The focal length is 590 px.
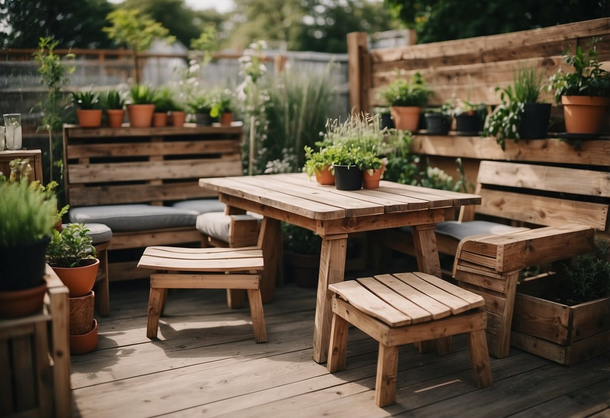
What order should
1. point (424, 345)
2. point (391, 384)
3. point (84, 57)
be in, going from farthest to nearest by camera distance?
point (84, 57) > point (424, 345) > point (391, 384)

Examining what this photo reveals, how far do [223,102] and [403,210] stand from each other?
2447 millimetres

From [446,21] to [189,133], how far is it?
3882mm

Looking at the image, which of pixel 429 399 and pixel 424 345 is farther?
pixel 424 345

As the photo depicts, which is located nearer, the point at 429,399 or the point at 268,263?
the point at 429,399

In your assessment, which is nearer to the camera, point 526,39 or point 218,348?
point 218,348

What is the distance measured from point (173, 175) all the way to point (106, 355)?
192 centimetres

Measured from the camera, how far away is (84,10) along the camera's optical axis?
526cm

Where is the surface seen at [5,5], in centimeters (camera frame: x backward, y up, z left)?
(-429, 148, 219)

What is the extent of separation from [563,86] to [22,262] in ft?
10.1

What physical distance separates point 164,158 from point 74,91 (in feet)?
2.78

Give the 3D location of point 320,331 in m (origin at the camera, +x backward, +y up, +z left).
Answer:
(-2.96, -0.62, -0.08)

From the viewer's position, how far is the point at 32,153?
10.9 feet

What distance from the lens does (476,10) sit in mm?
6766

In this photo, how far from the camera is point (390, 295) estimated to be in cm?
270

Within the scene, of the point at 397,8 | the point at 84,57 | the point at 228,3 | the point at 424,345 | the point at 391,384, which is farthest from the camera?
the point at 228,3

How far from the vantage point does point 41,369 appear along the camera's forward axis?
227 centimetres

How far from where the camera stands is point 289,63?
5.57 metres

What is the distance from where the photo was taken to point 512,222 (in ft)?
13.1

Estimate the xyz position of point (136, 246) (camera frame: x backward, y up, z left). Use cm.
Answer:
(-405, -26, 116)

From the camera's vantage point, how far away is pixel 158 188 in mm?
4609

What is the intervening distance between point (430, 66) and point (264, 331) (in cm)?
280

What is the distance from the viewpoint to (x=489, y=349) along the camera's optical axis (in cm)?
310
